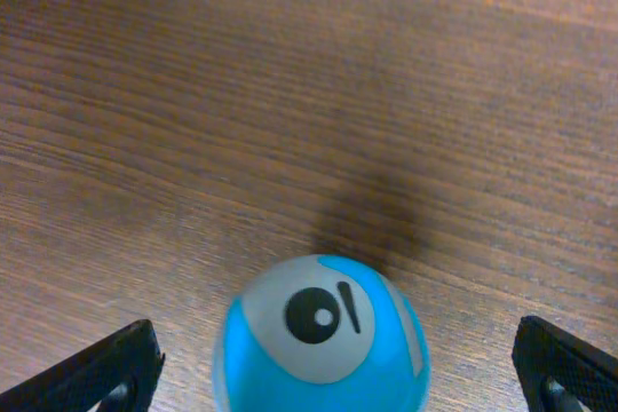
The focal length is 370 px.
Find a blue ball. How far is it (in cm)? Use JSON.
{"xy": [321, 343], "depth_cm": 8.8}
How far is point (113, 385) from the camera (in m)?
0.076
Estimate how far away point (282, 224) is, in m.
0.146
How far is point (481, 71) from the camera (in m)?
0.142
